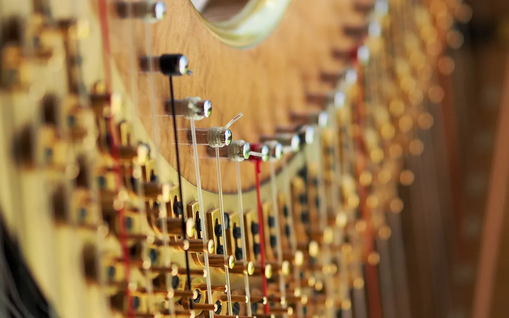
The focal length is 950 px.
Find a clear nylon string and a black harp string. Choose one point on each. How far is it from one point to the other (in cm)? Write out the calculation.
Clear nylon string: at (223, 227), depth ~ 49.6 cm
Black harp string: at (179, 173), depth ~ 47.4 cm
Difference in the image plane ~ 3.6 cm
Depth difference = 49.6 - 47.4 = 2.2 cm
Distance = sqrt(difference in the image plane**2 + depth difference**2) = sqrt(3.6**2 + 2.2**2) = 4.2 cm
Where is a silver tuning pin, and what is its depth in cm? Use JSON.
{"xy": [166, 64], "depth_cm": 46.2}
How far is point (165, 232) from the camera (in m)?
0.46
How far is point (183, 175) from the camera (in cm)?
48.3
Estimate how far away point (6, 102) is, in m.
0.38
